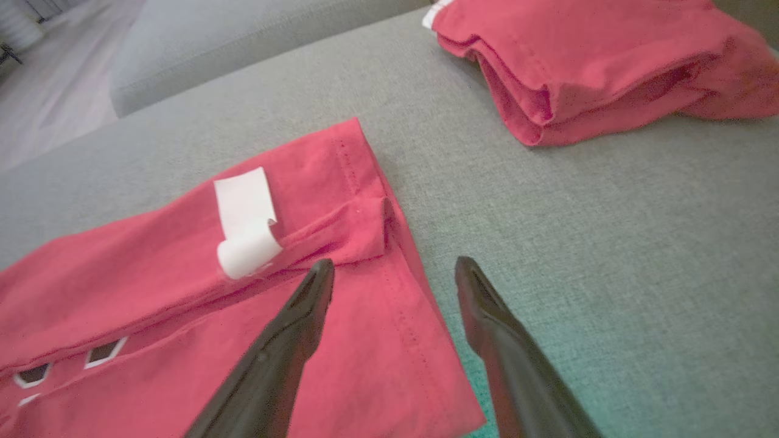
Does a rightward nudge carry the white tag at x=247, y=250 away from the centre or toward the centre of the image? toward the centre
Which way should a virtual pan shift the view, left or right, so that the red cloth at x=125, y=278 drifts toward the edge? right
